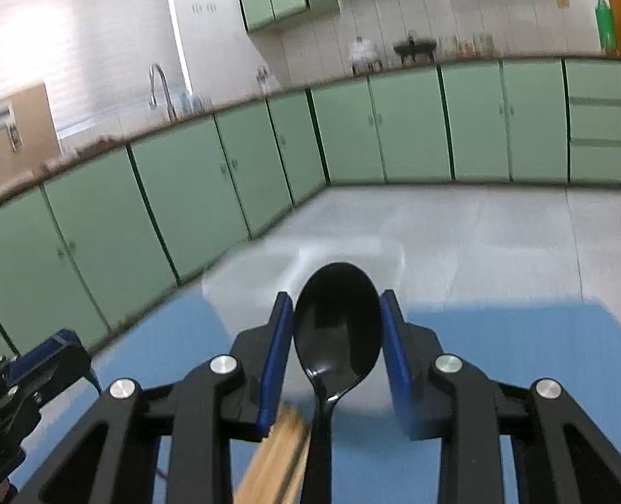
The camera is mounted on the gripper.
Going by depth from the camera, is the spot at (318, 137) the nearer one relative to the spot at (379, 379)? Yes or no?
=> No
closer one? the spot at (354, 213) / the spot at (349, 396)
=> The spot at (349, 396)
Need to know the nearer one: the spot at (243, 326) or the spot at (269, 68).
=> The spot at (243, 326)
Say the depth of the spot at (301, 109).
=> 2.13 meters
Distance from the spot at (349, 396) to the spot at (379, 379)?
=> 0.03 meters
